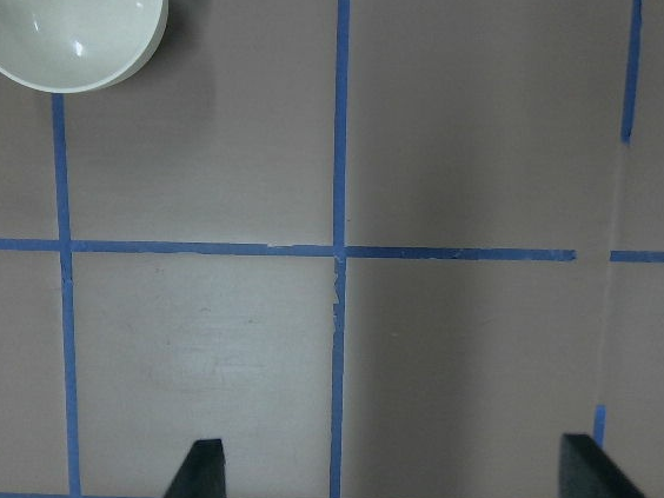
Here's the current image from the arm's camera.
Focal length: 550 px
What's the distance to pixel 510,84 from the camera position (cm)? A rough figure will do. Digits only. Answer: 46
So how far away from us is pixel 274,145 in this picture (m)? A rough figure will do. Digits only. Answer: 0.47
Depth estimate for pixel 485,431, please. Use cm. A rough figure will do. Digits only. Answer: 49
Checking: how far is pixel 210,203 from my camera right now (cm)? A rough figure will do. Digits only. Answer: 48
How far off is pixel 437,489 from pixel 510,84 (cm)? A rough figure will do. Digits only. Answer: 37
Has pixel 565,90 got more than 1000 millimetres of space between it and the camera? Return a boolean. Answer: False
